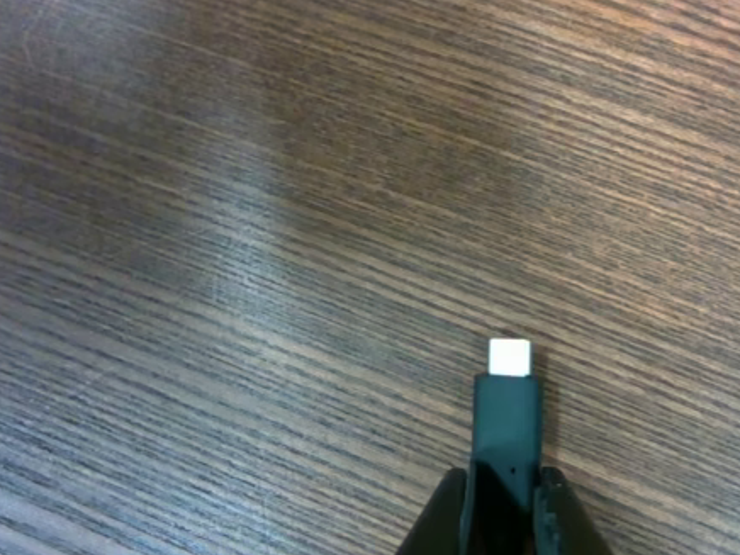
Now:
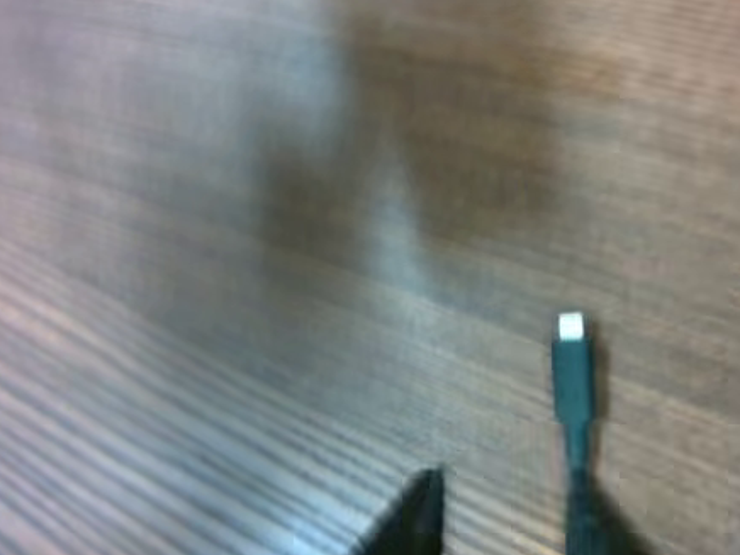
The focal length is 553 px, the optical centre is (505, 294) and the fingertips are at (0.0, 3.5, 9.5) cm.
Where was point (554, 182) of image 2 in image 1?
[526, 162]
